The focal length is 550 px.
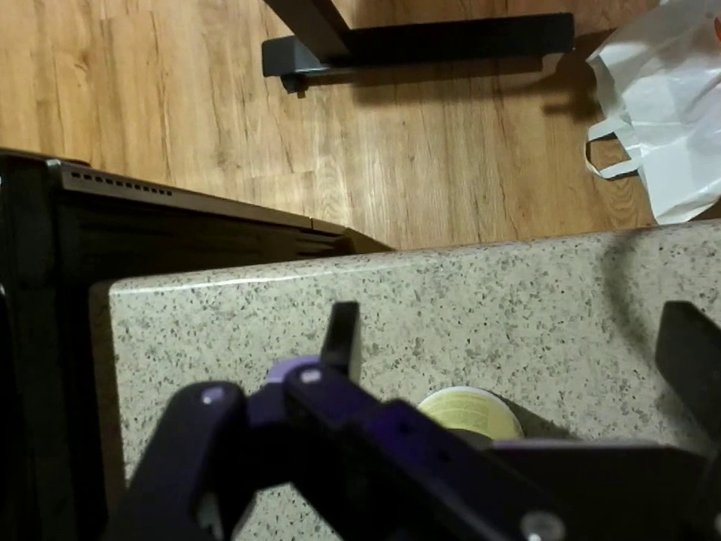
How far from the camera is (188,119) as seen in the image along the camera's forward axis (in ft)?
4.50

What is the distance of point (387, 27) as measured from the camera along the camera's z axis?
1.16 meters

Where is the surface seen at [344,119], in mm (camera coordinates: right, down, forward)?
(-35, -350, 1281)

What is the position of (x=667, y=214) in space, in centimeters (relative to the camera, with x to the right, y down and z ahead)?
(56.2, -10.3, 96.3)

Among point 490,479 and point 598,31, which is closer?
point 490,479

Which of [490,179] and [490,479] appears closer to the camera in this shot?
[490,479]

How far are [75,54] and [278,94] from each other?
21.33 inches

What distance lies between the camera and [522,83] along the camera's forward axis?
3.893 feet

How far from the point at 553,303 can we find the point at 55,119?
1.46 meters

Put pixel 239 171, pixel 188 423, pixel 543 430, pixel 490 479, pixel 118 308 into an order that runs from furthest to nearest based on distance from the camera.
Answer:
pixel 239 171, pixel 118 308, pixel 543 430, pixel 188 423, pixel 490 479

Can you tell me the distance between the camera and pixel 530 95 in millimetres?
1182

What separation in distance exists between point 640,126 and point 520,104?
0.28 metres

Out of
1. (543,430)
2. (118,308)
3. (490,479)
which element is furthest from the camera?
(118,308)

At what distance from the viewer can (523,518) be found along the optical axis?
2.70 inches

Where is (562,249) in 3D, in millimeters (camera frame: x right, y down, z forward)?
(140, -14, 369)

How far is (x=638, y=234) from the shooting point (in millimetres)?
359

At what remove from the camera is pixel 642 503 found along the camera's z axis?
0.08 metres

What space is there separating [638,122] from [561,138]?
189 millimetres

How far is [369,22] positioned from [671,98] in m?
0.68

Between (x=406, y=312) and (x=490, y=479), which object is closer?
(x=490, y=479)

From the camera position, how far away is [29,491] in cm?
40.3

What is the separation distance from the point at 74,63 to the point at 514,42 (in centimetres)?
107.5

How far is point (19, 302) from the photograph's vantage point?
407 mm
